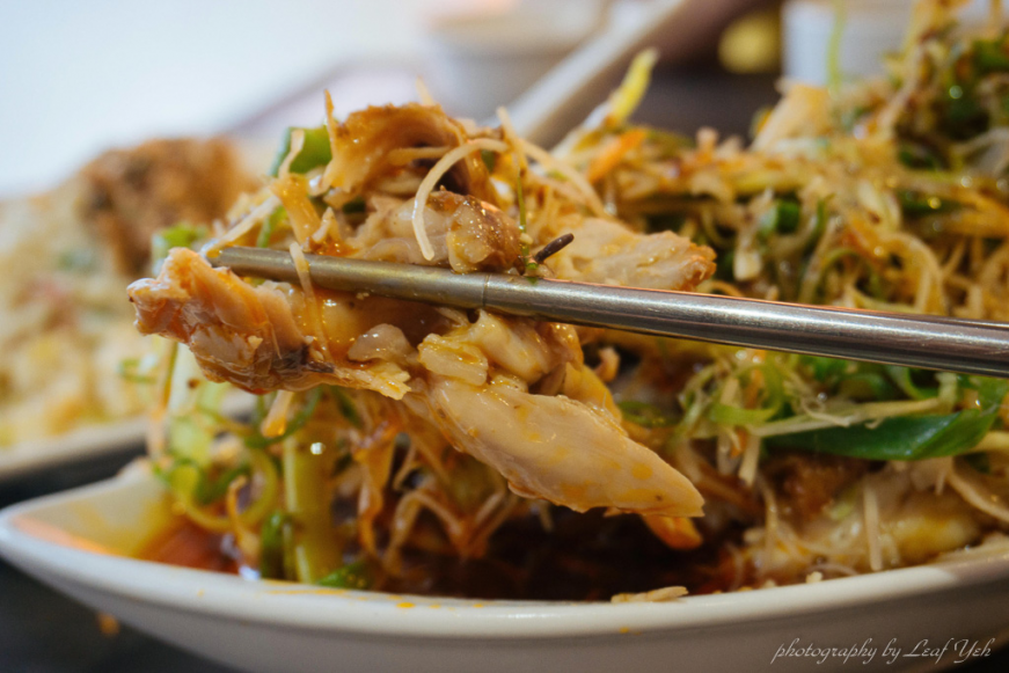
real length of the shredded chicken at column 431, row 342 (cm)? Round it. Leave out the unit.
8
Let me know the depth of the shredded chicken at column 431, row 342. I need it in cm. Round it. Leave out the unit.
12
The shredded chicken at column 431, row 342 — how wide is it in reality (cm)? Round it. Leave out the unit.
3
